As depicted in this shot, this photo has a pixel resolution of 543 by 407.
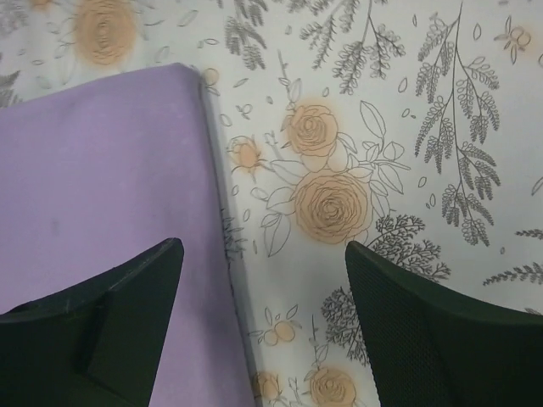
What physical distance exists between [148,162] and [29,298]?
126 millimetres

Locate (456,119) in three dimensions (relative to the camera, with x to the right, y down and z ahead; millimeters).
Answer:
(90, -41, 154)

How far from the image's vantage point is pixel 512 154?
0.491 ft

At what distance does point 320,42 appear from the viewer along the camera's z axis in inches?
6.56

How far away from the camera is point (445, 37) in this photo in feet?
0.496

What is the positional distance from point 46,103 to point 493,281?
0.264 metres

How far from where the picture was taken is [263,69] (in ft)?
0.578

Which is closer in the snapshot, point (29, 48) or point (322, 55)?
point (322, 55)

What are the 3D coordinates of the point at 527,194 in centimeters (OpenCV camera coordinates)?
(12.0, -0.5, 15.0)

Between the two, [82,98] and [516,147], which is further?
[82,98]

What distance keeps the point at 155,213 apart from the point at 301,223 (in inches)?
3.16

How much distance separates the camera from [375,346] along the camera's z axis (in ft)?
0.355

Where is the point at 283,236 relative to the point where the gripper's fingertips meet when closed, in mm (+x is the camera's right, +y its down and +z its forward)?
(12, -2, 36)

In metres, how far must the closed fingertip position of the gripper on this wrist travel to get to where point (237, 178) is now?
0.054

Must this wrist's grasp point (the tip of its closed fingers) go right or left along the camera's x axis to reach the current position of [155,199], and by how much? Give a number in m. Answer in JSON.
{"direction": "left", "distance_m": 0.059}

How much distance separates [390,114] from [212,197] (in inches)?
3.98

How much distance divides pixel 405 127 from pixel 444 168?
27 millimetres

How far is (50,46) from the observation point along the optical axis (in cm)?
21.2

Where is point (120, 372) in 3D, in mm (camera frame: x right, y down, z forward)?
(-39, 45, 88)

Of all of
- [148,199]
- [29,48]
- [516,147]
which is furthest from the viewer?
[29,48]

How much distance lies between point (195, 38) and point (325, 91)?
0.261ft

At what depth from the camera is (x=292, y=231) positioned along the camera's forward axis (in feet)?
0.602

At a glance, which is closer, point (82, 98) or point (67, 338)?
point (67, 338)

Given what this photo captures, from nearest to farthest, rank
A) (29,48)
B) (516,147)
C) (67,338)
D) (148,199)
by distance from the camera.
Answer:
(67,338), (516,147), (148,199), (29,48)

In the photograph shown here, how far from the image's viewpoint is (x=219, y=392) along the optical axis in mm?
183

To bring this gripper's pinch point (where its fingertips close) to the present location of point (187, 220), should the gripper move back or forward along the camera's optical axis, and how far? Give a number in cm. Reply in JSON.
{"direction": "forward", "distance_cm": 3.2}

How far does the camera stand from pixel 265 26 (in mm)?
173
